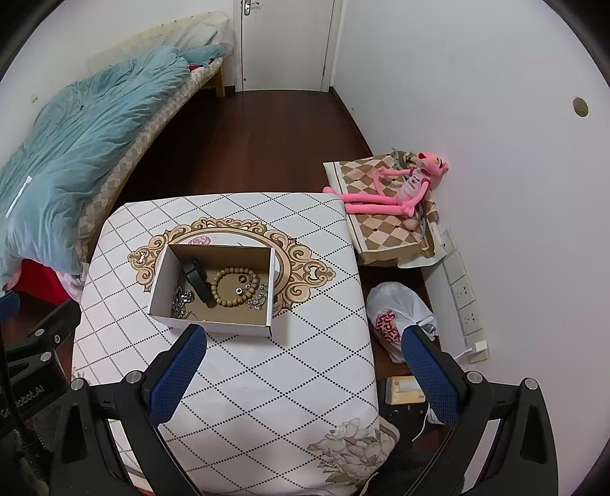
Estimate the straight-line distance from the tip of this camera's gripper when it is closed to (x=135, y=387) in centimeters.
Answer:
9.4

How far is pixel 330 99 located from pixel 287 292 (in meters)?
2.194

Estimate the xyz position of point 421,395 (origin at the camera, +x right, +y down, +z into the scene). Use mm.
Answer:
(393, 449, 611)

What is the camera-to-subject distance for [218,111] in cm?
160.5

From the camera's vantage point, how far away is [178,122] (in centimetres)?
149.6

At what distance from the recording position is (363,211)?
0.794m

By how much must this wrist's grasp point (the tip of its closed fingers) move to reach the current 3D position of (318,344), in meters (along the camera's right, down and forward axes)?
(0.024, 0.095, 0.218)

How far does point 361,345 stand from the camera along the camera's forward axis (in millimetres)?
350

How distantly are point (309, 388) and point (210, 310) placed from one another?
19.7 cm

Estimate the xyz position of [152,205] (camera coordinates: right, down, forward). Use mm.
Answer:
(-353, -128, 462)

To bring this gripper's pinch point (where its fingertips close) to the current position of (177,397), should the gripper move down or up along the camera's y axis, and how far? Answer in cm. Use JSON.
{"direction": "down", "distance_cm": 1.9}

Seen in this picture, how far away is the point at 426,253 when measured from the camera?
0.739m

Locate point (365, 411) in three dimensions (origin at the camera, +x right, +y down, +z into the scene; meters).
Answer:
(0.095, 0.229, 0.294)

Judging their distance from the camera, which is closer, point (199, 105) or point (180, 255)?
point (180, 255)

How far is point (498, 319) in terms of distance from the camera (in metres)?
0.451

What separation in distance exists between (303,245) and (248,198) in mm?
167

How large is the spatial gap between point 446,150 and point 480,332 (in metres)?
0.593

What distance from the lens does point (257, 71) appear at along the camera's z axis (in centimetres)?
168.2

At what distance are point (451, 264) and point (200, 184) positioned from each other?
121.0 cm

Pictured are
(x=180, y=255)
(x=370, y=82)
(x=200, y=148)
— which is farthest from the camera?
(x=200, y=148)

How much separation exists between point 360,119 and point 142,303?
1.593 m

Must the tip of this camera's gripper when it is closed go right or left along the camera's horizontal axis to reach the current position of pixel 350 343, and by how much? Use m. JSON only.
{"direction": "right", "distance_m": 0.074}

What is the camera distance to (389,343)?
0.655 meters

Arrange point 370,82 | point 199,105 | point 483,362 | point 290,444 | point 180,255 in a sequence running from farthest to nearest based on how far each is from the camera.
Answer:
point 199,105
point 370,82
point 483,362
point 180,255
point 290,444

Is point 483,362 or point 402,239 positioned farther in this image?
point 402,239

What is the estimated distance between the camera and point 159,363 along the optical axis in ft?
0.237

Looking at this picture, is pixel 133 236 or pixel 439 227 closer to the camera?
pixel 133 236
